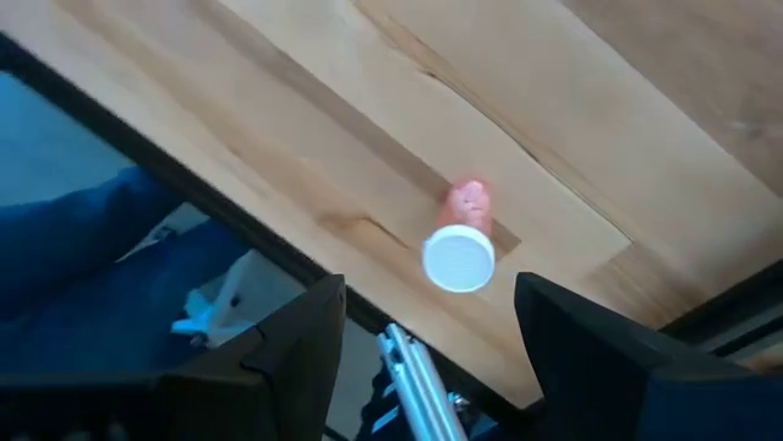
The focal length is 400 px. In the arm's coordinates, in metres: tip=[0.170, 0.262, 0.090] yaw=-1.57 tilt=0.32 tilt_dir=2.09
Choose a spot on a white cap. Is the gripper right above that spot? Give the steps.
White cap: at (458, 257)
Where the gripper would land: (478, 161)
Offset right in the image: about 0.001 m
Offset up in the image: about -0.015 m
Image right, in the arm's axes = (cos(yaw), sin(yaw)) = (cos(-1.57), sin(-1.57)) = (0.001, -1.000)
Image up, in the arm's axes = (-sin(yaw), cos(yaw)) = (1.000, 0.001)
Move = offset right * image right + offset up * image up = 0.001 * (0.001, -1.000) + (-0.015) * (1.000, 0.001) = (-0.015, -0.001) m
New position = tip + move = (0.170, 0.262) + (-0.015, -0.001) = (0.155, 0.261) m
Length of the move = sqrt((-0.015)^2 + (-0.001)^2) = 0.015 m
Lined up (within 0.02 m)? 0.015 < 0.02, so yes
